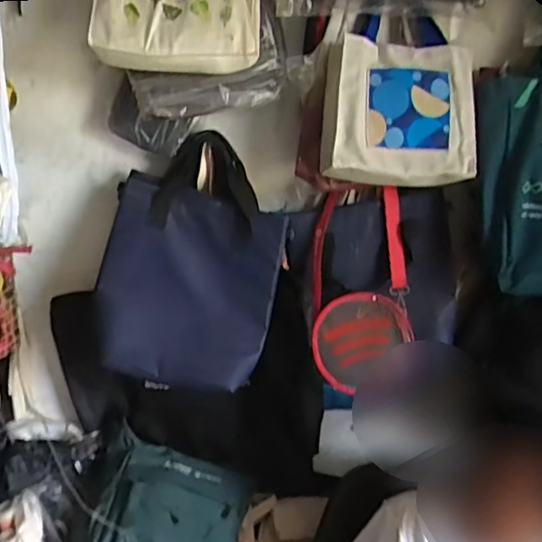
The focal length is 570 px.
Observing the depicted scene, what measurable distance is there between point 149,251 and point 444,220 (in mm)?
600

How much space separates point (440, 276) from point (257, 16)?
62.7 cm

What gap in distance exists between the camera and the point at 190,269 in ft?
3.79

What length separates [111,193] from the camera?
121.0 centimetres

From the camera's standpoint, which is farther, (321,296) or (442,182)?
(321,296)

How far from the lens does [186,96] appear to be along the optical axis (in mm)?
1062

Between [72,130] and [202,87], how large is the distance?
30.3 centimetres

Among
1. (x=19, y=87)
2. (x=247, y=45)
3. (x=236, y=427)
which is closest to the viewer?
(x=247, y=45)

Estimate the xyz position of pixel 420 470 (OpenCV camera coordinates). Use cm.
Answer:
(32.1, 43.0, 122.2)

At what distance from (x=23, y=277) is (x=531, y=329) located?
3.563 ft

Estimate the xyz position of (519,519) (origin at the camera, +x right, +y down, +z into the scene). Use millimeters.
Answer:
(477, 477, 1091)

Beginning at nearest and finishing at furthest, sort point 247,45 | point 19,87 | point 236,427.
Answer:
point 247,45 → point 19,87 → point 236,427

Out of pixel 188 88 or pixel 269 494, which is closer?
pixel 188 88

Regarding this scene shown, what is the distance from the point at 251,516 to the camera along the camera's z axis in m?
1.42

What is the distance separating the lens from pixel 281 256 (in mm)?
1165

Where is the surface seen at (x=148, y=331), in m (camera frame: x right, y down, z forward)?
(-0.239, 0.117, 1.108)

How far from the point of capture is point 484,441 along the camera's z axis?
109.7cm

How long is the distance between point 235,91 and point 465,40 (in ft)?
1.45

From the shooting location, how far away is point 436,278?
1197mm

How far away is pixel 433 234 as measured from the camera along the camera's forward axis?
117.2 cm

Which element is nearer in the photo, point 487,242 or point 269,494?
point 487,242

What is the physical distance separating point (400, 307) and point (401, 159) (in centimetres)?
30.6

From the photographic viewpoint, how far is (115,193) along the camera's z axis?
120.4 cm
